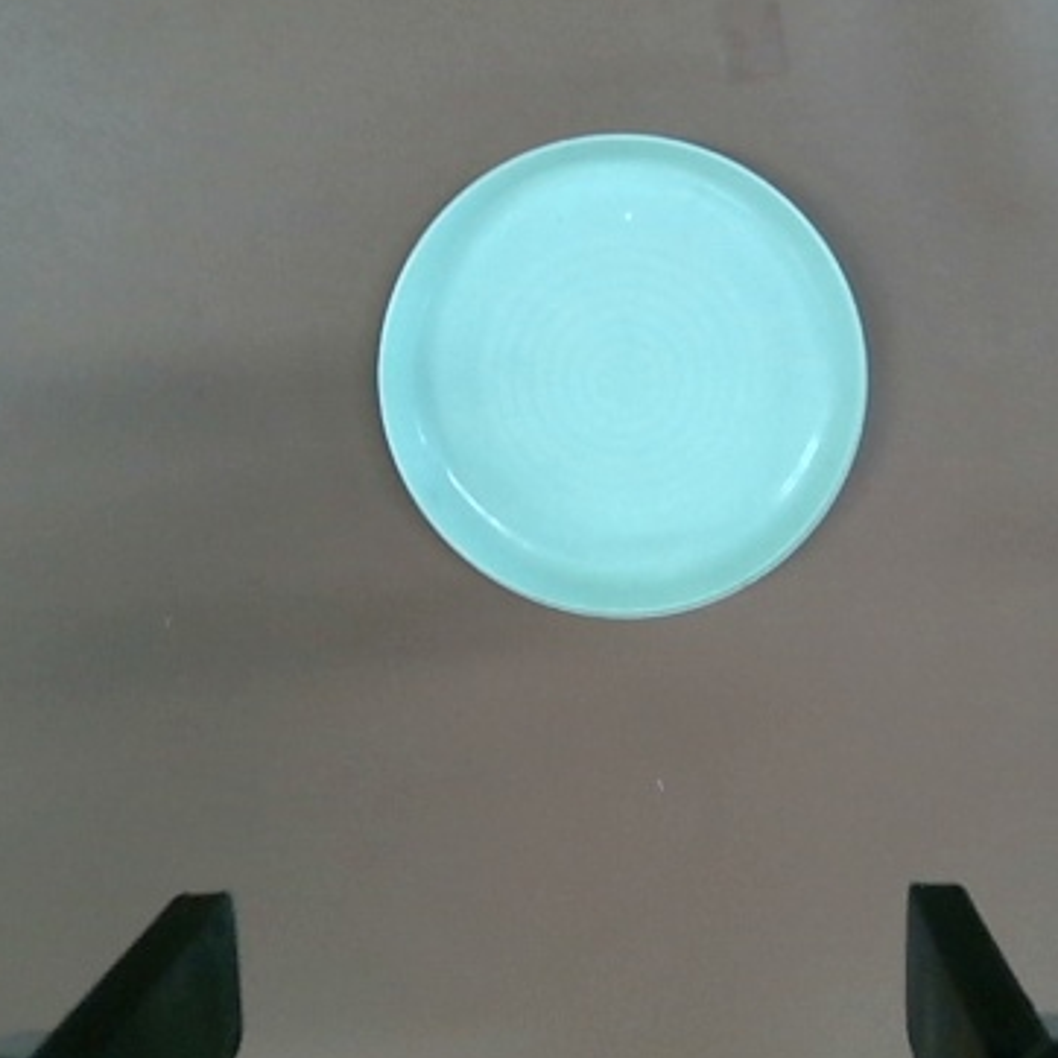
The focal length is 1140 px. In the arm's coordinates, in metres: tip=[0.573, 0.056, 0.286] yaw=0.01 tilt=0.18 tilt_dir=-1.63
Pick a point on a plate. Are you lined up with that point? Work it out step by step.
Plate: pixel (623, 352)
Where the gripper would land: (631, 440)
Gap right in the image ≈ -0.003 m
Gap up in the image ≈ 0.036 m
Image right, in the arm's axes = (cos(yaw), sin(yaw)) = (cos(0.01), sin(0.01)) = (1.000, 0.010)
Image up, in the arm's axes = (-sin(yaw), cos(yaw)) = (-0.010, 1.000)
Move = gap right × image right + gap up × image up = -0.003 × (1.000, 0.010) + 0.036 × (-0.010, 1.000) = (-0.003, 0.036) m
Target = tip + move = (0.573, 0.056) + (-0.003, 0.036) = (0.570, 0.092) m
Length of the move = √((-0.003)² + 0.036²) = 0.036 m
Lined up (within 0.02 m)? 0.036 ≥ 0.02, so no
